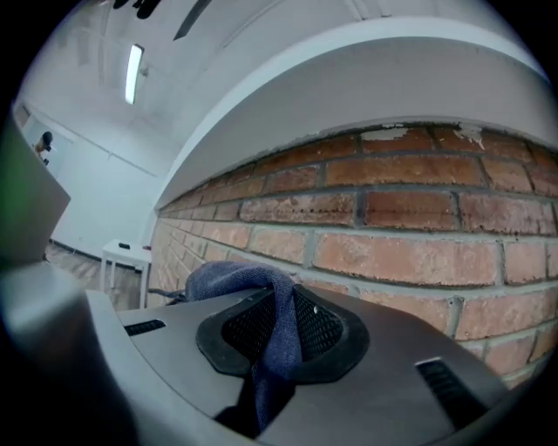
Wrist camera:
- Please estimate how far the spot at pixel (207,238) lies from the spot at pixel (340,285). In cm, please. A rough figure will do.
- Roughly 36 cm
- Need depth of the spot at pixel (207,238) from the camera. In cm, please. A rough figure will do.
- Roughly 35 cm
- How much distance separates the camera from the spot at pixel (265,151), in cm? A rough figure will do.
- Roughly 24 cm
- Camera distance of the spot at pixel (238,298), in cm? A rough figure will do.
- Roughly 8 cm
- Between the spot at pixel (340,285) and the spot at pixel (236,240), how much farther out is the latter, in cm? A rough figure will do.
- Roughly 13 cm
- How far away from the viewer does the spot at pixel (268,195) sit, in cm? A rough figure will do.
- Roughly 25 cm
